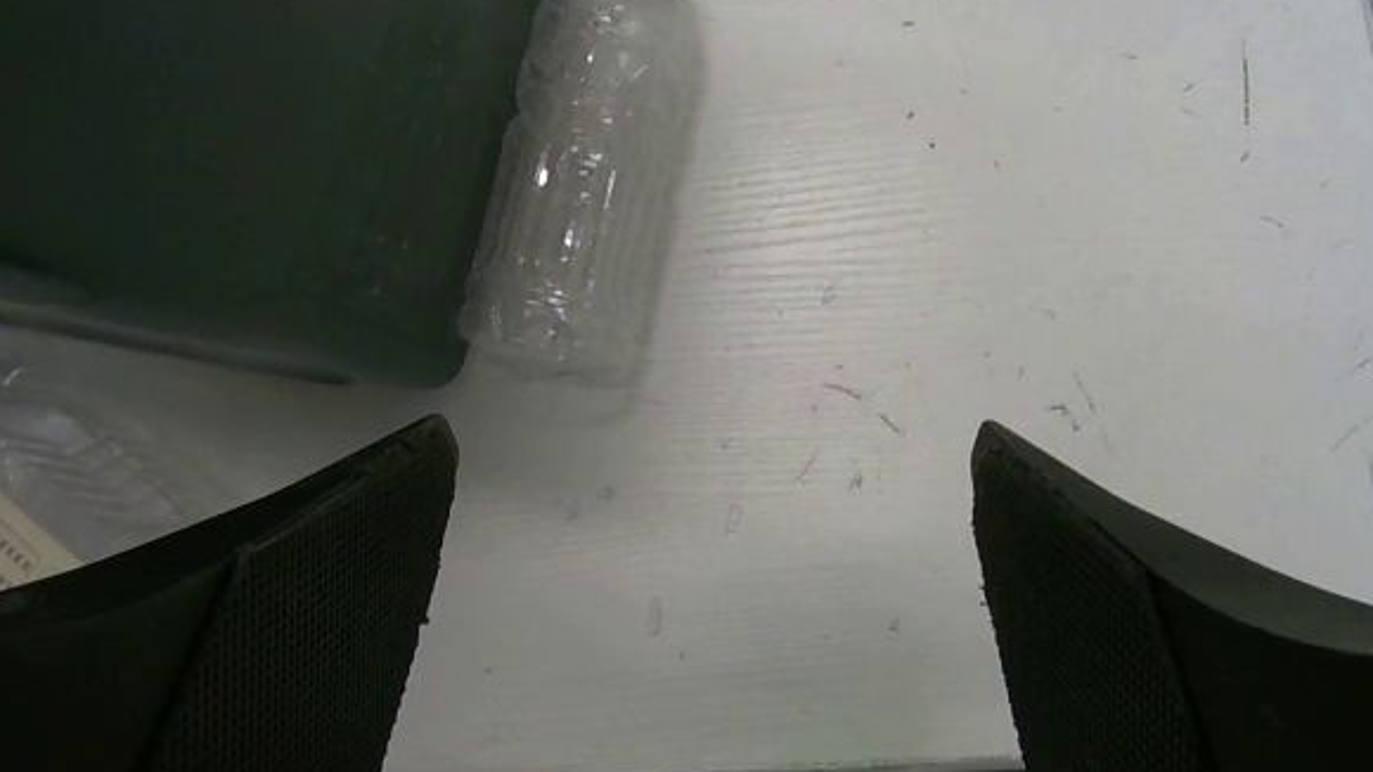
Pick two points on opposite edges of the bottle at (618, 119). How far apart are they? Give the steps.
True size ~ 6.9 cm
Edge pixels: (518, 96), (687, 135)
Apparent size = sqrt((687 - 518)**2 + (135 - 96)**2) = 173 px
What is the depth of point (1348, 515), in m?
0.348
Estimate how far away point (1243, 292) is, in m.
0.365
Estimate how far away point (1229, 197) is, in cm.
37.2
